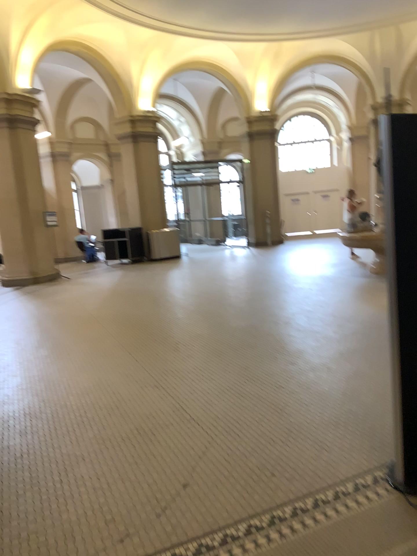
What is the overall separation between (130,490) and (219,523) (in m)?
0.57

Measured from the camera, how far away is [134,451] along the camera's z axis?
2.91m

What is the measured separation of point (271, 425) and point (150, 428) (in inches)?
33.1

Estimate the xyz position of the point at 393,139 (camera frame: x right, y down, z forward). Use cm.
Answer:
(83, -62, 209)

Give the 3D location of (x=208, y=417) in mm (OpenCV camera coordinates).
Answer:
(-6, 1010, 3324)

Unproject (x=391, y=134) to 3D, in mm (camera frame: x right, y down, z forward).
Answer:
(821, -640, 2092)

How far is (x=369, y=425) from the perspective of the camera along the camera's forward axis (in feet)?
9.86

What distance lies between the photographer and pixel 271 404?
346 cm

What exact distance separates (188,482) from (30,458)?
1.10 metres

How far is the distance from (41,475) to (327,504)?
163 centimetres

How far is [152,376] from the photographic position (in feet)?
14.0

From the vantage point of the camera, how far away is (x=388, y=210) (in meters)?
2.12

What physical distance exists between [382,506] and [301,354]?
2.34 m

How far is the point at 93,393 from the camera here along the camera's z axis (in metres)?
3.95

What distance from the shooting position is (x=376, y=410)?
3215mm

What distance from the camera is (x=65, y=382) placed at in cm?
427

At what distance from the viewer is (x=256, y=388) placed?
12.4ft
